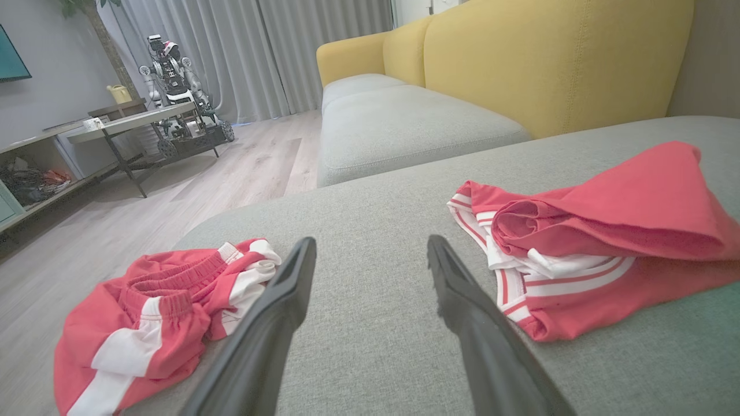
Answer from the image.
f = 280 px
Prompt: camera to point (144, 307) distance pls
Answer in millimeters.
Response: 213 millimeters

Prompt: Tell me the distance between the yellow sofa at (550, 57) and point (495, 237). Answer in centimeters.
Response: 60.1 centimeters

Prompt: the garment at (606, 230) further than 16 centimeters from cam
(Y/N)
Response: Y

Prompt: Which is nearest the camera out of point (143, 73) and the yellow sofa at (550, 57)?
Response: the yellow sofa at (550, 57)

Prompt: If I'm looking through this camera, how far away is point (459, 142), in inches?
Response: 27.7 inches

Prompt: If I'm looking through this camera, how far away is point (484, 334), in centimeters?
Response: 6.4 centimeters

